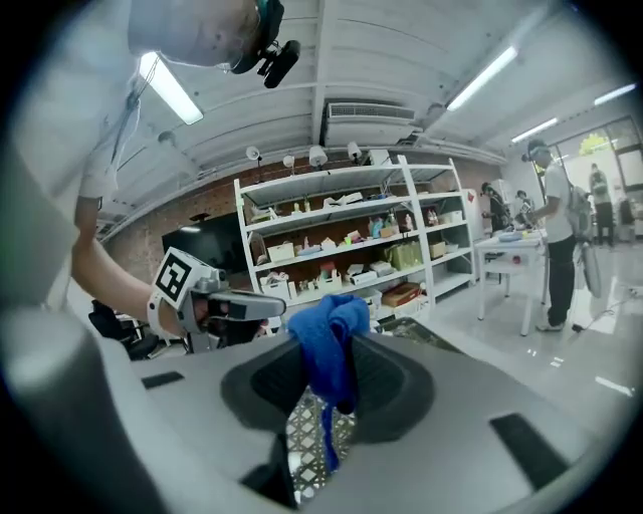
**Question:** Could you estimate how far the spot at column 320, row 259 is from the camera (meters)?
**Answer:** 2.041 m.

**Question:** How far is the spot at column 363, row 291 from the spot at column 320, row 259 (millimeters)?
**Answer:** 723 mm.

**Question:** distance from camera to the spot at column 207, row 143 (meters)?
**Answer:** 1.492 m.

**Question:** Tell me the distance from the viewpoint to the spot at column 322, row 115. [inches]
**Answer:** 65.1 in.

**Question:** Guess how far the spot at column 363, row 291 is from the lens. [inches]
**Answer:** 64.4 in.

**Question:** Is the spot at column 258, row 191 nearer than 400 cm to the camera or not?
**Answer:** Yes.

